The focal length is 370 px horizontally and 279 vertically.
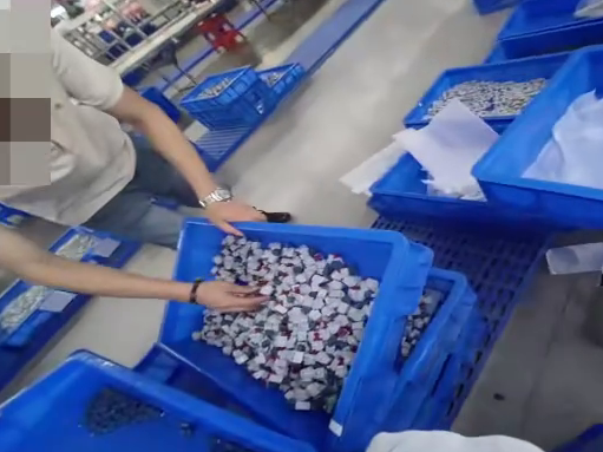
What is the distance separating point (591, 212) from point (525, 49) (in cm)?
165.0

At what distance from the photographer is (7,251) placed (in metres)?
0.706

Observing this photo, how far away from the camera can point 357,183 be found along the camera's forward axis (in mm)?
1739

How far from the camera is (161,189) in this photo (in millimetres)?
1184

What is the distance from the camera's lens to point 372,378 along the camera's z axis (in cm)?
53.1

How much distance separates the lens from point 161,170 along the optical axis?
46.42 inches

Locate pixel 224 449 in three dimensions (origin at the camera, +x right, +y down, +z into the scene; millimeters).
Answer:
(-114, 456, 595)

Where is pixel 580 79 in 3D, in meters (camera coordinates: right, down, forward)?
(0.516, -0.361, 0.626)

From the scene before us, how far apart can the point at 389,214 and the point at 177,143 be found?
792 mm

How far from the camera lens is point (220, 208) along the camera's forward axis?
82.1 centimetres

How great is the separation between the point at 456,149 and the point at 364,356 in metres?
0.950

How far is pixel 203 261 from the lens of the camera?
99.7cm

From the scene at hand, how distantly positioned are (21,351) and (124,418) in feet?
7.422

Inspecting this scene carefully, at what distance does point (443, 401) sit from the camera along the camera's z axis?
85.0cm

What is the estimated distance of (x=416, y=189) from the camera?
1200mm

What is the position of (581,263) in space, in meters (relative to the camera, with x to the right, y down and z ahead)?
(0.831, 0.148, 1.010)
